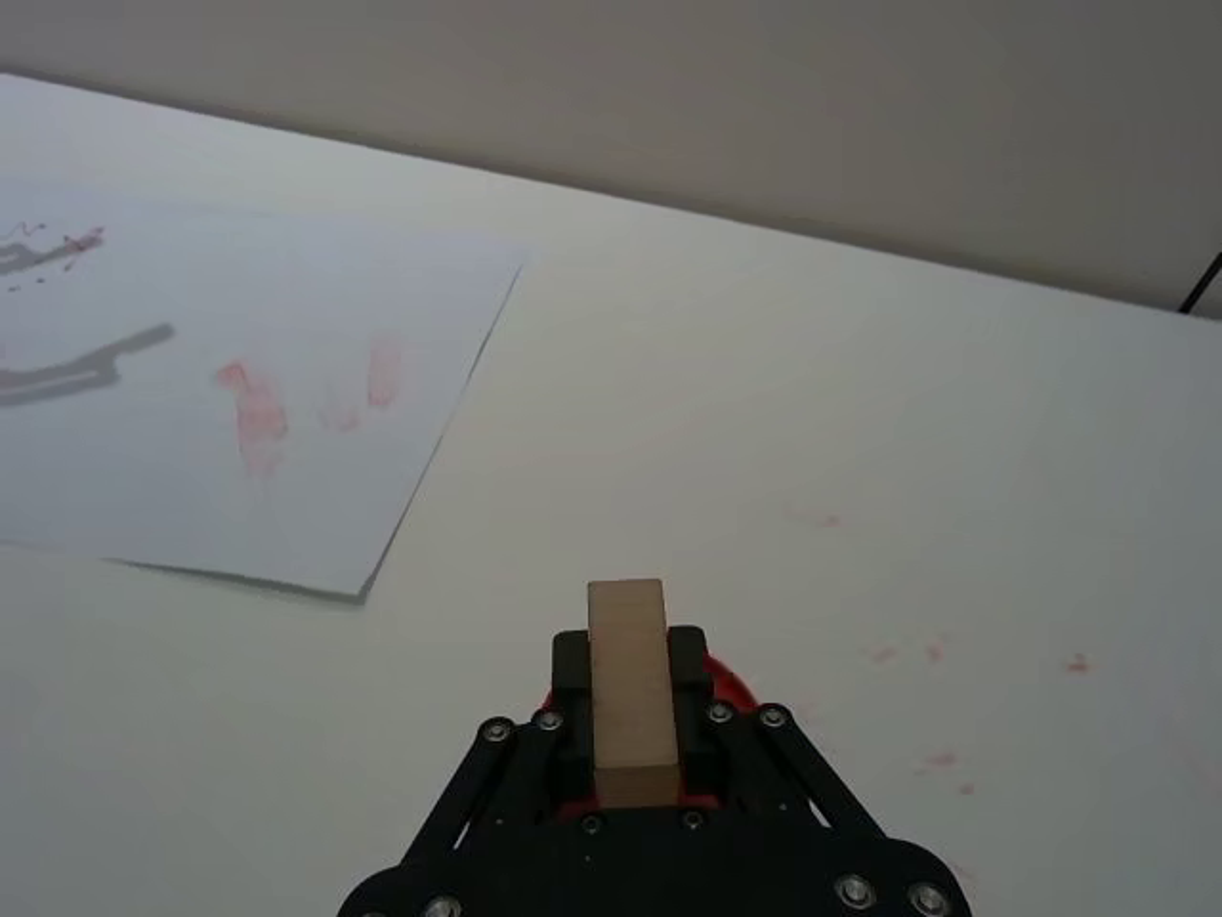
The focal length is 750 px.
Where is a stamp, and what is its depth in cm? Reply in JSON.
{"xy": [629, 690], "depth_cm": 15.5}
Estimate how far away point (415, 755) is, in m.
0.202
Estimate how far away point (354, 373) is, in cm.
30.2
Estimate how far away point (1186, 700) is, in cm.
22.8
